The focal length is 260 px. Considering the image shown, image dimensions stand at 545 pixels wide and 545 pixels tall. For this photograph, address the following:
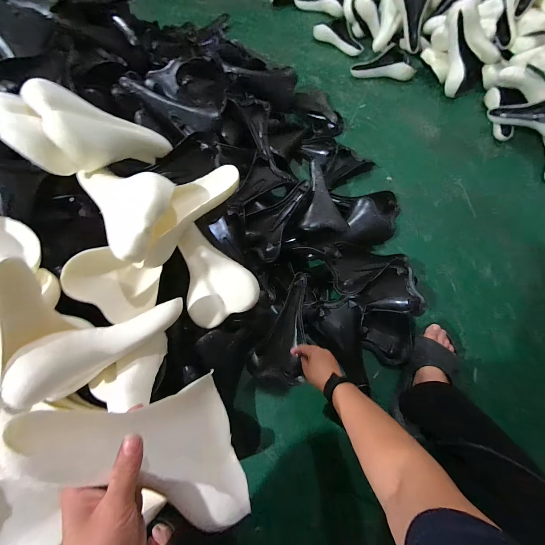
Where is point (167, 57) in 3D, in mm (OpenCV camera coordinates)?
(-315, -646, 786)

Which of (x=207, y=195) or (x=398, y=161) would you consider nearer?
(x=207, y=195)

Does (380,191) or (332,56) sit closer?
(380,191)

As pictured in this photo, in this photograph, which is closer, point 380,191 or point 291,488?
point 291,488

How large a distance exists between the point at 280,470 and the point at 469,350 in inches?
21.90

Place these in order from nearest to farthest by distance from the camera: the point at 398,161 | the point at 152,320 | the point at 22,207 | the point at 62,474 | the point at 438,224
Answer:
1. the point at 62,474
2. the point at 152,320
3. the point at 22,207
4. the point at 438,224
5. the point at 398,161

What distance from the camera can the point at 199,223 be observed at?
570 millimetres

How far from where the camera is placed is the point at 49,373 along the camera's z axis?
38.5 cm

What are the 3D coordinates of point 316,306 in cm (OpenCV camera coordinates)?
(11.9, 8.8, 70.0)

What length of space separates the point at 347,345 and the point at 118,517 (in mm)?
547

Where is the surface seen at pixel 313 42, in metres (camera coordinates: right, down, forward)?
(0.187, -1.043, 1.174)

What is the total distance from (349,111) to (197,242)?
856mm

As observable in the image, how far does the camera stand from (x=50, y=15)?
0.602 m

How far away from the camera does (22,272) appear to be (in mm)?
343

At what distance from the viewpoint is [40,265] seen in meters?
0.457

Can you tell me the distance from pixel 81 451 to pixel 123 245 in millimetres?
313

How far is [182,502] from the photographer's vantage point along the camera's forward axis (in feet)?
0.870

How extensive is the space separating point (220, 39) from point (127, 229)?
36.10 inches

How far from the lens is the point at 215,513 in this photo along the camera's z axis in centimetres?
26.9

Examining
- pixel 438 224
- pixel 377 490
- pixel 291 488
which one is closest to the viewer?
pixel 377 490

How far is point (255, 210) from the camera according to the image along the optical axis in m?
0.728

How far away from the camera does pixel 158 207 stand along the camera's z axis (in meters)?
0.432

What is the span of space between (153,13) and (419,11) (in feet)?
3.836
